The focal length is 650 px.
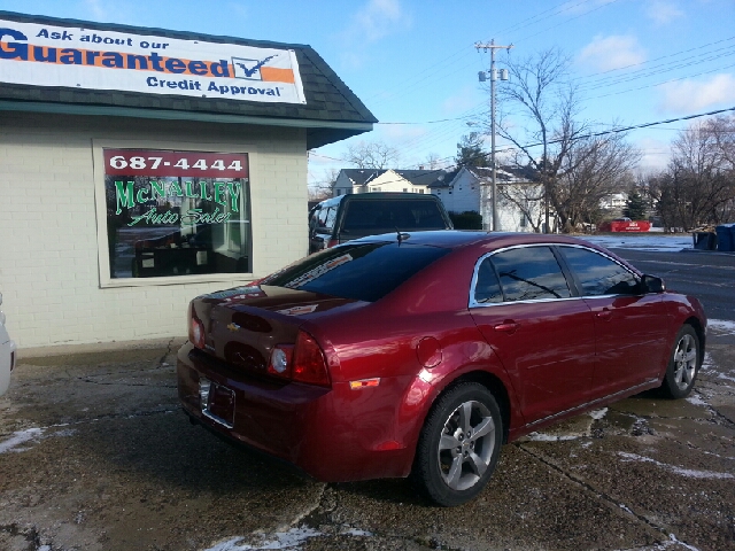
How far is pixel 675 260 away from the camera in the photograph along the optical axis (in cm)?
2239

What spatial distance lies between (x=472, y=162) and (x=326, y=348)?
214 feet

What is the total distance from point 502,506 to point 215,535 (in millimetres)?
1601

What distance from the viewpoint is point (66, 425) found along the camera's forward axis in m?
5.04

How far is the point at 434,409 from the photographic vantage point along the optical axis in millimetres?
3502

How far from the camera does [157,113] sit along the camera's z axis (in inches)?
285

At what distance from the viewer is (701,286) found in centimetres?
1435

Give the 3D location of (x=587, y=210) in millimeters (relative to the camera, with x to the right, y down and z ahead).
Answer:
(16048, -4735, 47094)

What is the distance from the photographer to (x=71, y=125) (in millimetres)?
7504

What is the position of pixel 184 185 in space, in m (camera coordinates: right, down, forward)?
(-2.32, -1.14, 8.19)

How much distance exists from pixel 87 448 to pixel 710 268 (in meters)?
18.8

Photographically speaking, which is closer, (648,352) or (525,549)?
(525,549)

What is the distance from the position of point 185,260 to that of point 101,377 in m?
2.29

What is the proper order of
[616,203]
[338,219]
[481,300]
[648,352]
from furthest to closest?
[616,203], [338,219], [648,352], [481,300]

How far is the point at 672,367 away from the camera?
5457 mm

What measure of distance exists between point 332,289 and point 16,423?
9.81 ft

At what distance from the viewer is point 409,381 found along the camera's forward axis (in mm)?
3369

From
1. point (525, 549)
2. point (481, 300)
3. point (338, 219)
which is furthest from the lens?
point (338, 219)

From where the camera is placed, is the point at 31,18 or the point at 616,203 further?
the point at 616,203

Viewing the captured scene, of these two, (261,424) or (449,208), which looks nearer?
(261,424)

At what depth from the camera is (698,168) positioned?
45.7 m

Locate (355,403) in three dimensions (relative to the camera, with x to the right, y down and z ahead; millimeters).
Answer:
(-60, 641, 3229)

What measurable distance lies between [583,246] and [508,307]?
1.23 meters
